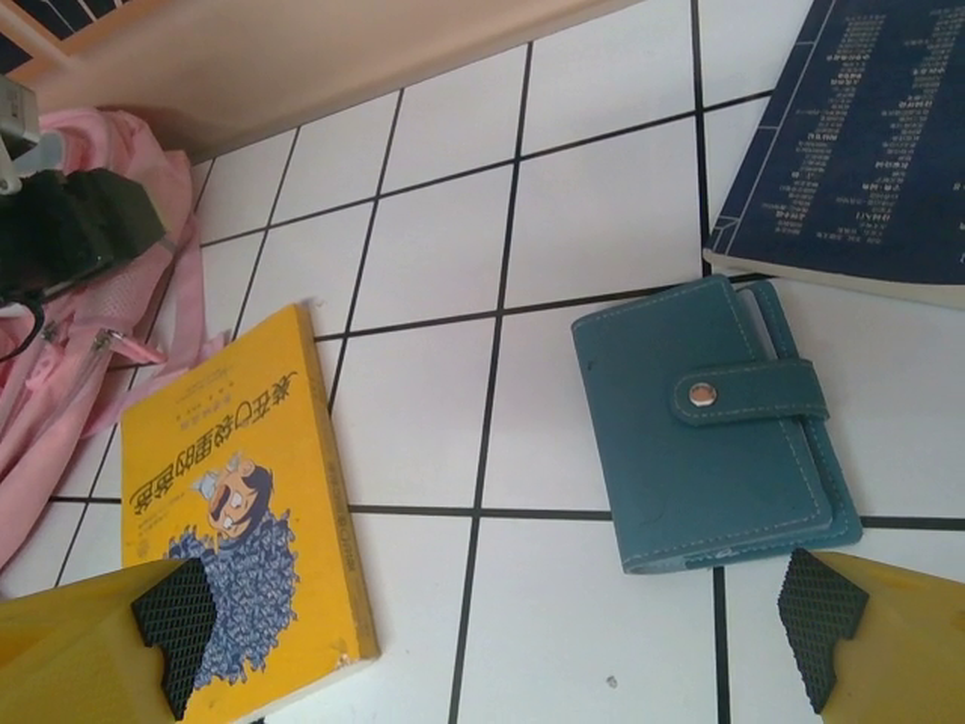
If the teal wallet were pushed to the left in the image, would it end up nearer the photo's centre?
Yes.
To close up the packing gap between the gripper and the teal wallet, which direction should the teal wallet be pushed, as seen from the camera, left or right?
Left.
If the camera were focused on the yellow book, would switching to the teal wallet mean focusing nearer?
Yes.
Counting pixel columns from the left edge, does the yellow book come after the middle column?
No.
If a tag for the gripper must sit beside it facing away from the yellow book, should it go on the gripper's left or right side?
Right.
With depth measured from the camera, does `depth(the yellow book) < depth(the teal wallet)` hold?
No.
